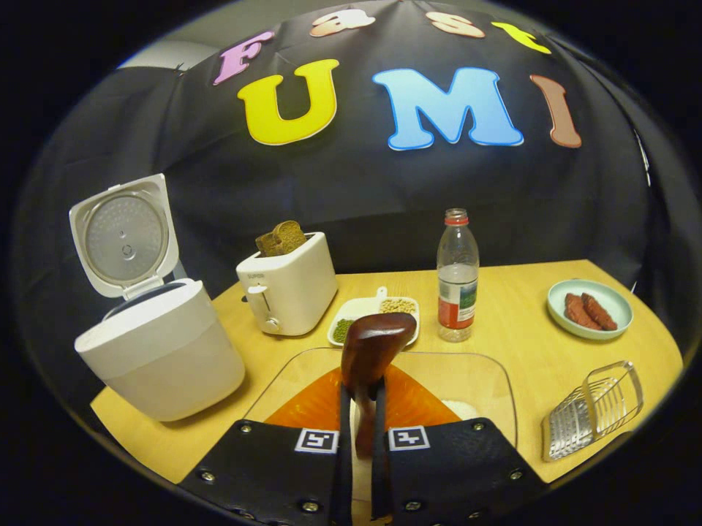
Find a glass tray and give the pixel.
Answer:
(476, 365)

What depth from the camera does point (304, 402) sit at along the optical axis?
9.1cm

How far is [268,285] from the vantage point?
0.372m

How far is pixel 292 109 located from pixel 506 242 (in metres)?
0.718

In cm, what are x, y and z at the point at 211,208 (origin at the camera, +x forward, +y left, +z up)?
(68.9, 48.2, 21.4)

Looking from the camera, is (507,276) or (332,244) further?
(332,244)

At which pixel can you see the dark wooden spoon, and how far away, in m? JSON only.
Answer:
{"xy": [372, 349], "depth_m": 0.086}

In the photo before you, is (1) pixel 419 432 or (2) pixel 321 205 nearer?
(1) pixel 419 432

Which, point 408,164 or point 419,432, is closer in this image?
point 419,432

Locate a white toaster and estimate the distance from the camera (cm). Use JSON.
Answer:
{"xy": [289, 285], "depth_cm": 38.0}

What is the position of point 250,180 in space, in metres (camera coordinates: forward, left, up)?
(0.619, 0.303, 0.282)

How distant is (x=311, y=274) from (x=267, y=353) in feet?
0.624

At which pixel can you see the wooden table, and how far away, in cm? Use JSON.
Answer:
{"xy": [534, 351], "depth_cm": 25.2}

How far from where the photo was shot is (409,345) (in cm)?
35.1

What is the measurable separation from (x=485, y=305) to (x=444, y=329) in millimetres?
139

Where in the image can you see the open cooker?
[161,354]

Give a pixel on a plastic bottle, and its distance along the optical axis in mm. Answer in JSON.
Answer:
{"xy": [458, 274], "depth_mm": 290}

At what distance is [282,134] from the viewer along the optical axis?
0.541 meters

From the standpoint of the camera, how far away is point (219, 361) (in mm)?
240

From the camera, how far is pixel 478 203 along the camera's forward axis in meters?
0.516

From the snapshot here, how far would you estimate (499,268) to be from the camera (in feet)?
1.755

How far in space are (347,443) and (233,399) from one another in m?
0.312

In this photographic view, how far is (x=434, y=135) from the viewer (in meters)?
0.471
